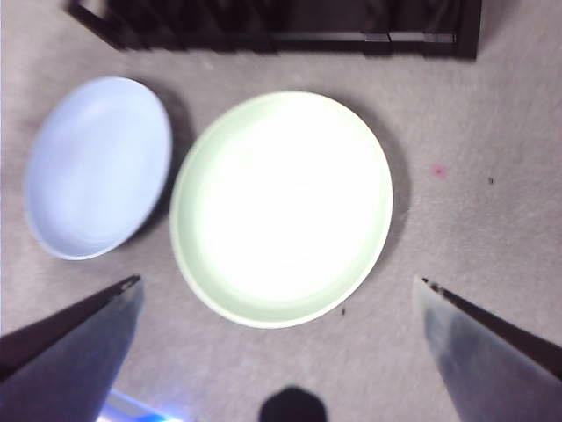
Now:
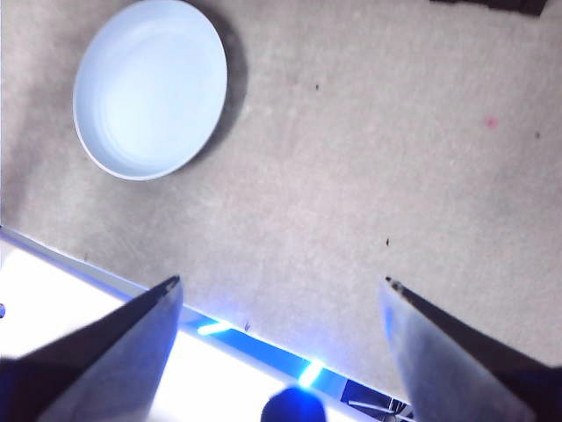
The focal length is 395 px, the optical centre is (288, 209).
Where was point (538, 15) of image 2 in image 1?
[474, 59]
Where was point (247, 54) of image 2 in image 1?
[193, 124]
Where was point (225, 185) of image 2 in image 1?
[172, 258]
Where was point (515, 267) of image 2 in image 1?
hidden
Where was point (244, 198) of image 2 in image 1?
[191, 271]
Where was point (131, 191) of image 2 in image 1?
[79, 271]
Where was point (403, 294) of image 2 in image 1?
on the gripper
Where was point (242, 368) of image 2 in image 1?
out of view
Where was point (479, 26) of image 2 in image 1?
[416, 76]
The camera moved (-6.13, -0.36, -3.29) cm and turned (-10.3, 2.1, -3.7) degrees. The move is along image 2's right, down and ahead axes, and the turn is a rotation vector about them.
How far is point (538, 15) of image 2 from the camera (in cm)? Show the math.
In image 1: (474, 59)
Lens distortion: small
With the camera's turn undone = (474, 59) rotated by (10.3, -2.1, 3.7) degrees = (484, -12)
Parallax in x = 484 - 538 = -54 px
Pixels from centre = 484 - 288 = 196 px
Depth = (focal length · move right - pixels from centre · move ahead) / parallax = (395 · (-6.13) - 196 · (-3.29)) / (-54) = (-2421.35 - (-644.84)) / (-54) = -1776.51 / (-54) = 32.9 cm
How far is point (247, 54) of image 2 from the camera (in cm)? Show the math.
In image 1: (193, 124)
Lens distortion: small
With the camera's turn undone = (193, 124) rotated by (10.3, -2.1, 3.7) degrees = (180, 38)
Parallax in x = 180 - 247 = -67 px
Pixels from centre = 180 - 288 = -108 px
Depth = (focal length · move right - pixels from centre · move ahead) / parallax = (395 · (-6.13) - (-108) · (-3.29)) / (-67) = (-2421.35 - 355.32) / (-67) = -2776.67 / (-67) = 41.4 cm
